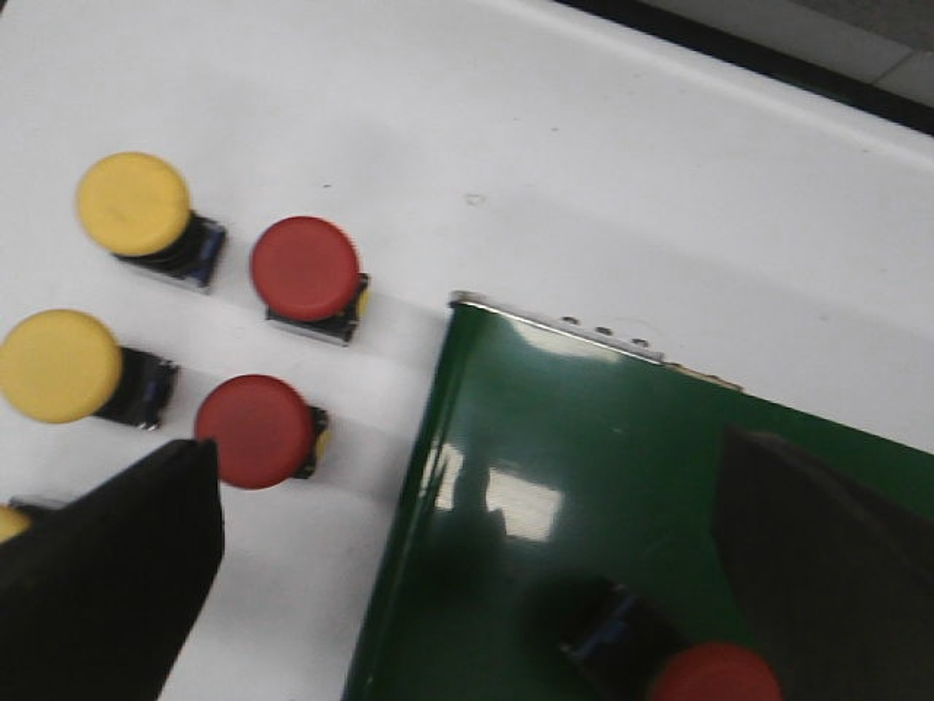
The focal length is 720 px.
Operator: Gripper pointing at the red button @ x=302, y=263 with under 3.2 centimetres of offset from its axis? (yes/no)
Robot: No.
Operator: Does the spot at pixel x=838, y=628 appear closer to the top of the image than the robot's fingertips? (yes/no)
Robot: No.
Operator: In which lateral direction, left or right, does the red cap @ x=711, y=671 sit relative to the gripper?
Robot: right
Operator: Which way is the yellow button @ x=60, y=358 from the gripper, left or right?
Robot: left
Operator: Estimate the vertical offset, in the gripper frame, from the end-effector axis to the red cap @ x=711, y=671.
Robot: 8.2 centimetres down.
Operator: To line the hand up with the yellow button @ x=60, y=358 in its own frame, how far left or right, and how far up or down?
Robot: 13.0 centimetres left, 2.2 centimetres down.
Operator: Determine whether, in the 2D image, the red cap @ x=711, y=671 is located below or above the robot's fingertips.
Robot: Below.
